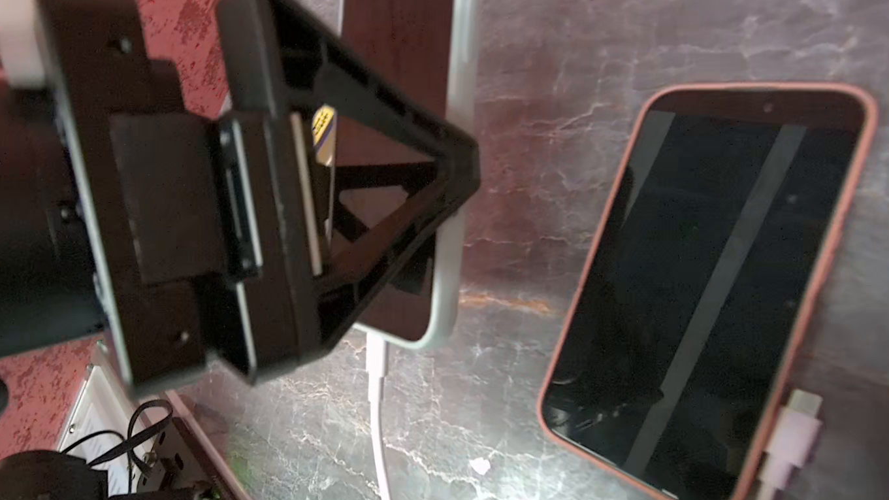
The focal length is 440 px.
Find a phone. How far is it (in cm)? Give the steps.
Position in the image: (743, 157)
Opposite edges: (629, 480), (771, 84)
Apparent size = √((771 − 629)² + (480 − 84)²) = 421 px
Physical size ≈ 15.3 cm
Depth = focal length × physical size / apparent size = 440 × 15.3 / 421 = 16.0 cm
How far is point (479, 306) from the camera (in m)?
0.230
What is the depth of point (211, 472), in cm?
32.5
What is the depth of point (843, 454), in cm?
14.0
